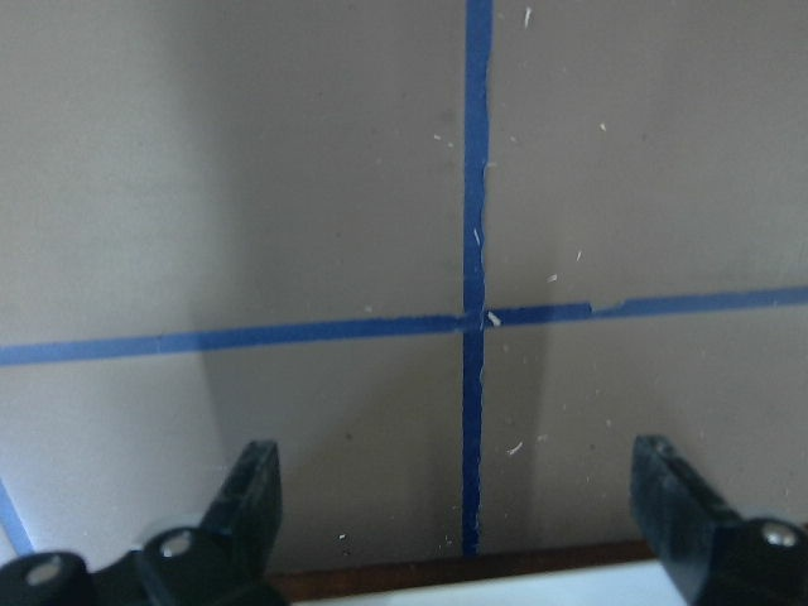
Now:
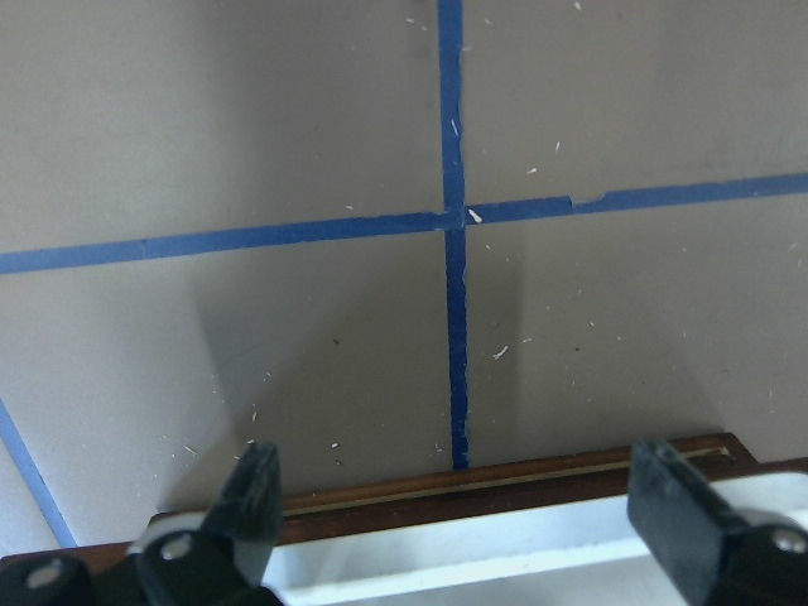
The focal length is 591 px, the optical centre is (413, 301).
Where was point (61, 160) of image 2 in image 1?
[80, 260]
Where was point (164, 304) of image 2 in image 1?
[176, 398]
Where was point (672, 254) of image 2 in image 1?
[690, 358]
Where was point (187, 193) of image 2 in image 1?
[206, 293]
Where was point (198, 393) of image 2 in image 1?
[205, 483]
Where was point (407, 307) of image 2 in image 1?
[421, 404]
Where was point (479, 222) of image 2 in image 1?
[497, 325]
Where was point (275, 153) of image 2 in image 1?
[297, 256]
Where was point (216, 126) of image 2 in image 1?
[239, 231]
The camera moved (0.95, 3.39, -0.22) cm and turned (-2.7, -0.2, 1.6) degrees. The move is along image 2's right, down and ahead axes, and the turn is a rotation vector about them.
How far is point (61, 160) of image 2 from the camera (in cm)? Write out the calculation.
In image 1: (80, 260)
Lens distortion: small
Corrected for the turn = (80, 260) rotated by (2.7, 0.2, -1.6) degrees = (80, 241)
Parallax in y = 241 - 160 = 81 px
Pixels from centre = 241 - 301 = -60 px
Depth = (focal length * move down - pixels from centre * move ahead) / parallax = (591 * 3.39 - (-60) * (-0.22)) / 81 = (2003.49 - 13.2) / 81 = 1990.29 / 81 = 24.6 cm
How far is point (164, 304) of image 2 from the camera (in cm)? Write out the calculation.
In image 1: (176, 398)
Lens distortion: small
Corrected for the turn = (176, 398) rotated by (2.7, 0.2, -1.6) degrees = (182, 376)
Parallax in y = 376 - 304 = 72 px
Pixels from centre = 376 - 301 = 75 px
Depth = (focal length * move down - pixels from centre * move ahead) / parallax = (591 * 3.39 - 75 * (-0.22)) / 72 = (2003.49 - (-16.5)) / 72 = 2019.99 / 72 = 28.1 cm
